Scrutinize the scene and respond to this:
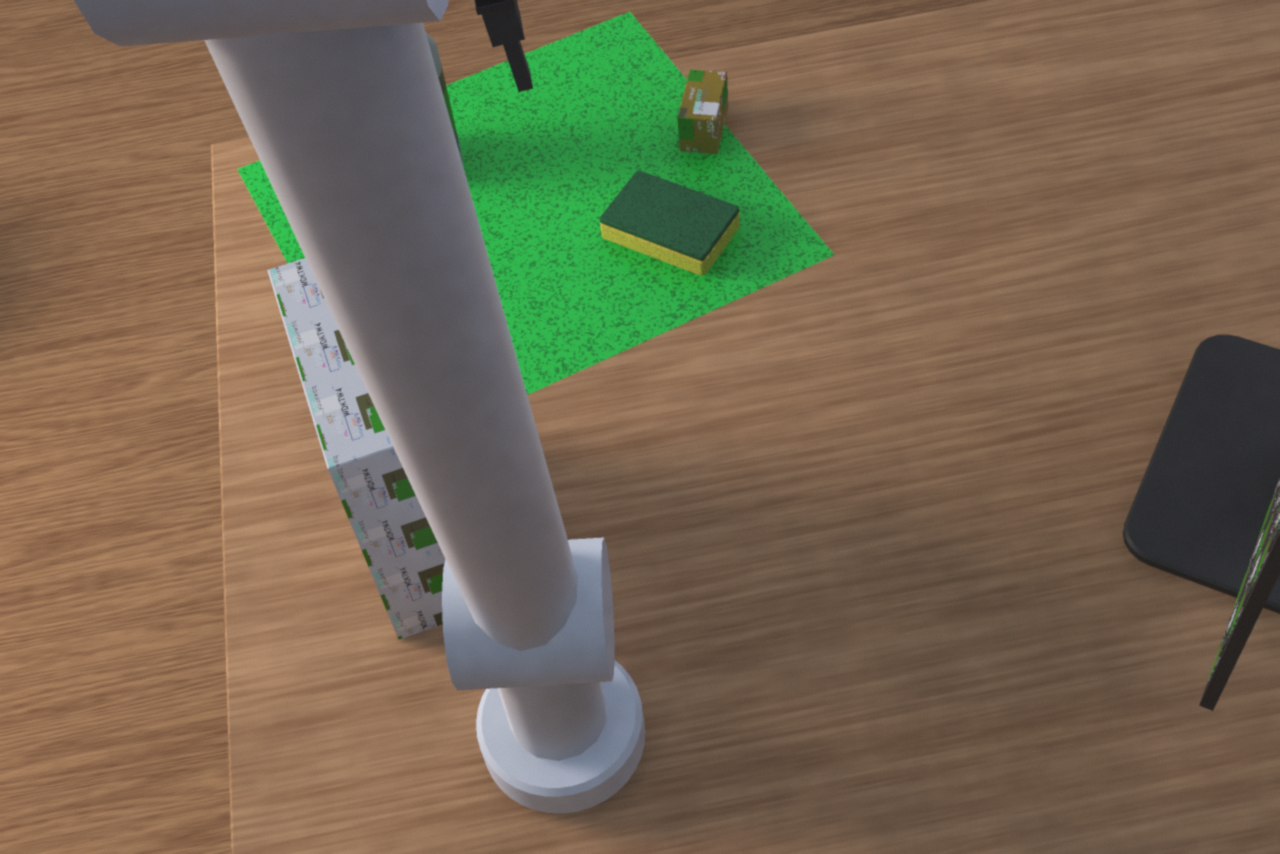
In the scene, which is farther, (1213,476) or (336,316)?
(1213,476)

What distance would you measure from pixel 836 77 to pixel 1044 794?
68.9cm

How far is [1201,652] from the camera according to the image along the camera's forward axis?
1.047 meters

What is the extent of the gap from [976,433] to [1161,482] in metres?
0.135

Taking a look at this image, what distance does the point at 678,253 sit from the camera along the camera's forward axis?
1.272 m

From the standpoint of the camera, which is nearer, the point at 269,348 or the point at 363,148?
the point at 363,148

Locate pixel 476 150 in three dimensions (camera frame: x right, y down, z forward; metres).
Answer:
(-0.145, -0.244, 1.388)

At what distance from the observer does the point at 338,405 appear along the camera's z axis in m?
0.958

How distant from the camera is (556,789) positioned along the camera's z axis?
3.242ft

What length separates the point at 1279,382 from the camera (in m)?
1.161

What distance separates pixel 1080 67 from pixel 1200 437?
1.359ft

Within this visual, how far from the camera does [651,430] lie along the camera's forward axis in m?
1.191

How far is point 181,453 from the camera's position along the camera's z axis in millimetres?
2235

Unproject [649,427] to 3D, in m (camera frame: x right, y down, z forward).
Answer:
(0.007, 0.000, 1.193)

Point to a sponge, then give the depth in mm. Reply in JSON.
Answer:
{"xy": [670, 222], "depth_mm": 1284}

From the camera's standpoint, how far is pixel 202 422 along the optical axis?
2.266 m

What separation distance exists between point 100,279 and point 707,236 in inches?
58.42
